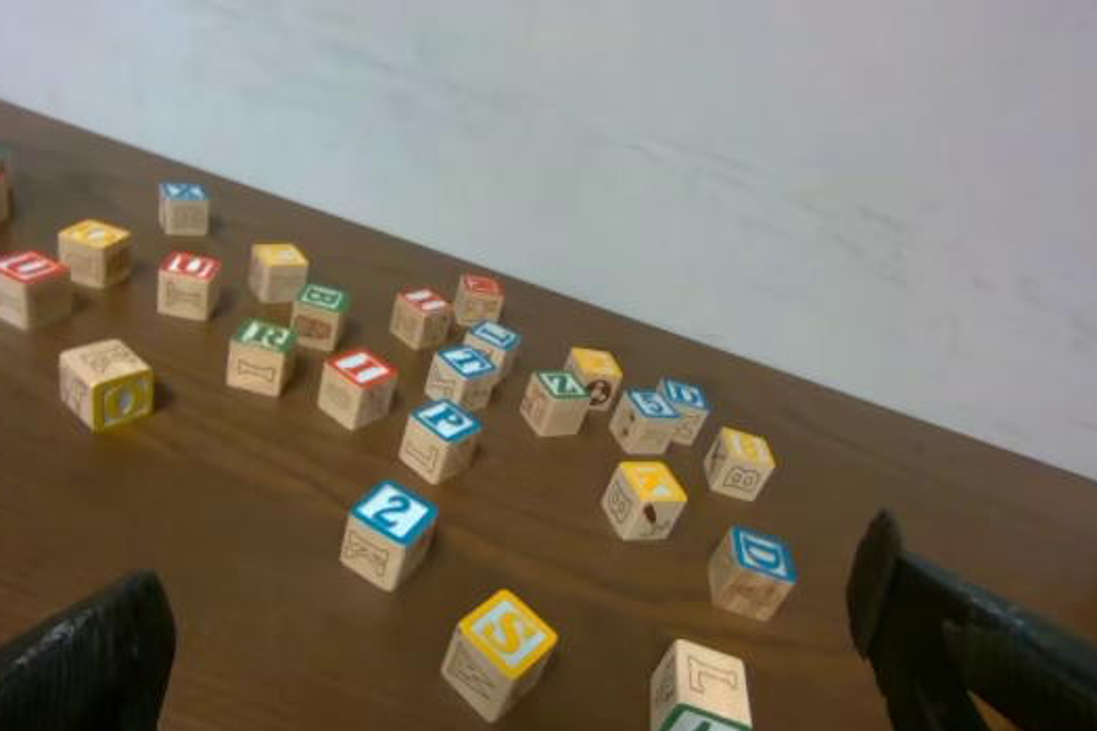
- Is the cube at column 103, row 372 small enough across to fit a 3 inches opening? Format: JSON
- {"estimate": true}
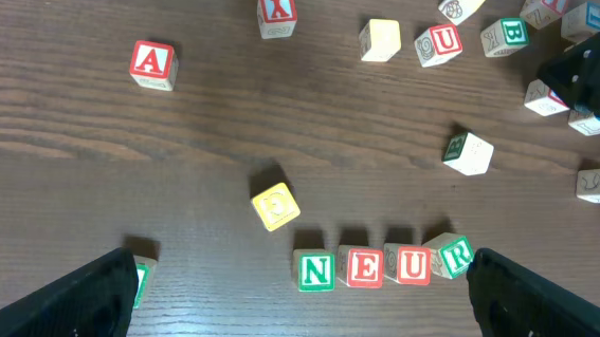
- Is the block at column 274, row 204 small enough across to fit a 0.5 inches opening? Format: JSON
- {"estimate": false}
